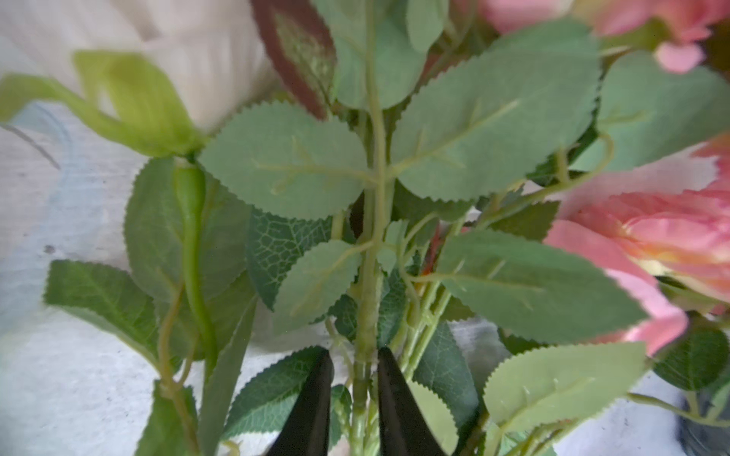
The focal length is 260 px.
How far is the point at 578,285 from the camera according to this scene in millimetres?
63

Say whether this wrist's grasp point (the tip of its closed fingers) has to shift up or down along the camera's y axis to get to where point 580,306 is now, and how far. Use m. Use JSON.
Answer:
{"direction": "up", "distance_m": 0.031}

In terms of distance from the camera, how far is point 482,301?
74 mm

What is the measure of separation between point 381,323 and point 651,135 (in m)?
0.108

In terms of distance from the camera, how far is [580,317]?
0.063m

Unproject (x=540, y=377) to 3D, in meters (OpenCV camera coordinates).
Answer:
(0.070, 0.056, 0.098)

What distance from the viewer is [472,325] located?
0.138m

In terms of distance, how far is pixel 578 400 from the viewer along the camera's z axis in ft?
0.314

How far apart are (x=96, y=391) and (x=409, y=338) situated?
0.123 metres

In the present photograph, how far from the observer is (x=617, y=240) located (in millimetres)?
117

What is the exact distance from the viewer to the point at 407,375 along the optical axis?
0.105 meters

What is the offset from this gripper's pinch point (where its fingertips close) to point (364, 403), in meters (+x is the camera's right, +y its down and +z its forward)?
(0.002, 0.015, 0.002)

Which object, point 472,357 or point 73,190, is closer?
point 73,190

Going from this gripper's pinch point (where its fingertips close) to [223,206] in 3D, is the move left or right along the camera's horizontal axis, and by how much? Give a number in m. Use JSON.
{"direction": "left", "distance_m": 0.043}

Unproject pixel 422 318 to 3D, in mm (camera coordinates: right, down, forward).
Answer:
(25, 35, 97)

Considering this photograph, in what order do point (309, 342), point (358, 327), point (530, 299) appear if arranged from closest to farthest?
point (530, 299) → point (358, 327) → point (309, 342)

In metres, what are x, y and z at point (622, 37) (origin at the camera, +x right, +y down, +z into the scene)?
(0.070, -0.045, 0.067)

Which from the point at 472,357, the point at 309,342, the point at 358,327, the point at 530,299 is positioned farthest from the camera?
the point at 472,357

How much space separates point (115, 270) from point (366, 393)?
0.102 meters

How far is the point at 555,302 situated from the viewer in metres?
0.065

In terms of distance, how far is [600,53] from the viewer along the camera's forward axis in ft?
0.222

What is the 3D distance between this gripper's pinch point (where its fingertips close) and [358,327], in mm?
16

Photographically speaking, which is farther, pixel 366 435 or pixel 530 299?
pixel 366 435

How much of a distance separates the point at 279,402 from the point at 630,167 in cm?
14.6

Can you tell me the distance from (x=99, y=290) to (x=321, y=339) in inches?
3.24

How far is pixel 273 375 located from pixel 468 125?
9.7 cm

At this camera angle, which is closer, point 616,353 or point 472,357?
point 616,353
